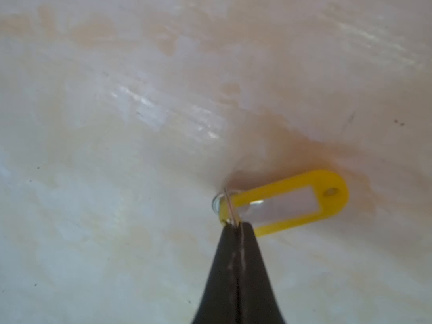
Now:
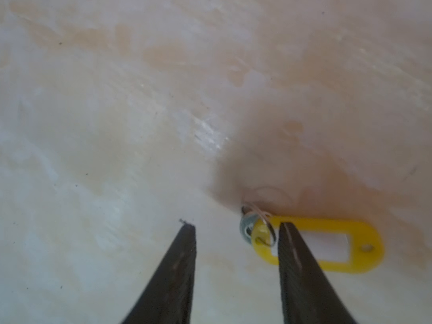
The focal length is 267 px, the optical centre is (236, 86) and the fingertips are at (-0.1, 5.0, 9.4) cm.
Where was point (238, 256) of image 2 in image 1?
[199, 228]
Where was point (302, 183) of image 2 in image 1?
[248, 146]
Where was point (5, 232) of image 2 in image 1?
out of view
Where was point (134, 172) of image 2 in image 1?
[84, 158]
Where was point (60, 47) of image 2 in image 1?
out of view
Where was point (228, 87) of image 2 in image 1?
[161, 58]
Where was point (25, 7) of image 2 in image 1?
out of view
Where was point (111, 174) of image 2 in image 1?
[62, 164]
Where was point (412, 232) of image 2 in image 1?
[359, 178]
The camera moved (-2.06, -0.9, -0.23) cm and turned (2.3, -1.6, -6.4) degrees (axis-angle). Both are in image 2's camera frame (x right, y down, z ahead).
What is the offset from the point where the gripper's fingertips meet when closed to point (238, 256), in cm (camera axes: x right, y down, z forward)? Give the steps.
Match in image 1: (199, 228)
Lens distortion: small
Without the rotation = (199, 228) rotated by (-2.3, 1.6, 6.4) degrees = (189, 237)
Shift in x = 189 − 238 = -49 px
Pixels from centre = 189 − 236 = -47 px
Depth = (focal length × move right − pixels from centre × move ahead) ÷ shift = (267 × (-2.06) − (-47) × (-0.23)) ÷ (-49) = (-550.02 − 10.81) ÷ (-49) = -560.83 ÷ (-49) = 11.4 cm
Right of the camera ≈ 0.1 cm
Down from the camera ≈ 6.8 cm
From the fingertips = (right, down, depth) − fingertips = (0.1, 6.8, 11.4) − (-0.1, 5.0, 9.4) = (0.2, 1.8, 2.0) cm
Would the fingertips close on that exact spot? no
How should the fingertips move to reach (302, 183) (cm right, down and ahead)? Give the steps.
Match in image 1: (248, 146)
Lens distortion: small
Without the rotation = (248, 146) rotated by (-2.3, 1.6, 6.4) degrees = (248, 159)
Shift in x = 248 − 302 = -54 px
Pixels from centre = 248 − 236 = 12 px
Depth = (focal length × move right − pixels from centre × move ahead) ÷ shift = (267 × (-2.06) − 12 × (-0.23)) ÷ (-54) = (-550.02 − (-2.76)) ÷ (-54) = -547.26 ÷ (-54) = 10.1 cm
Right of the camera ≈ 2.5 cm
Down from the camera ≈ 3.5 cm
From the fingertips = (right, down, depth) − fingertips = (2.5, 3.5, 10.1) − (-0.1, 5.0, 9.4) = (2.6, -1.5, 0.7) cm
Would the fingertips close on that exact spot? maybe
